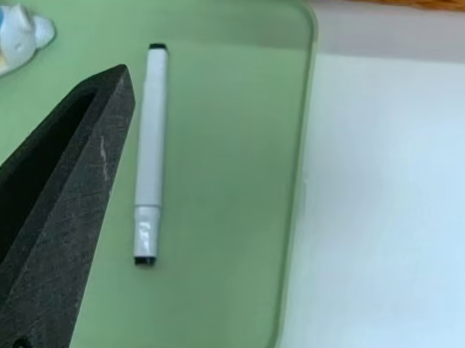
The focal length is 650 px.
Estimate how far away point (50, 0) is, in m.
0.49
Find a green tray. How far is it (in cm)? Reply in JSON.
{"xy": [181, 317], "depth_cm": 39.9}
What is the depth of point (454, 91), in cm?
44.7
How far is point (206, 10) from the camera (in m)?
0.48
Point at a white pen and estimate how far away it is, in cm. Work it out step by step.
Pixel: (150, 171)
Endpoints: (144, 265), (156, 43)
Size in the image = √((156 − 144)² + (265 − 43)²) = 222 px
True size ≈ 15.1 cm
Distance = focal length × true size ÷ size in the image = 650 × 15.1 ÷ 222 = 44.2 cm
